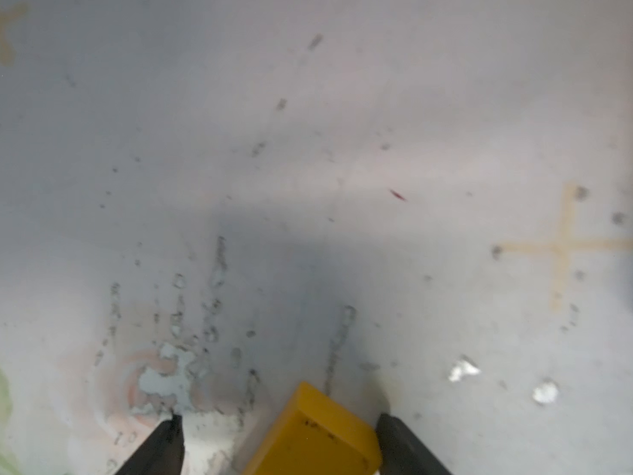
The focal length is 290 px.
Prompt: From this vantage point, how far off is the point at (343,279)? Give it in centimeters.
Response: around 8.9 centimeters

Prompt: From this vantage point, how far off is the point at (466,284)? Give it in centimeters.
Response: around 8.7 centimeters

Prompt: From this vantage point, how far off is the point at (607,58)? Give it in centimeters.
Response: around 7.9 centimeters

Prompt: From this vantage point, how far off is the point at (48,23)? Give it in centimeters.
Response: around 8.5 centimeters

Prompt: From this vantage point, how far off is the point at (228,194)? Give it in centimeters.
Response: around 8.8 centimeters

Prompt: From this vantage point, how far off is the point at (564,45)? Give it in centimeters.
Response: around 8.0 centimeters

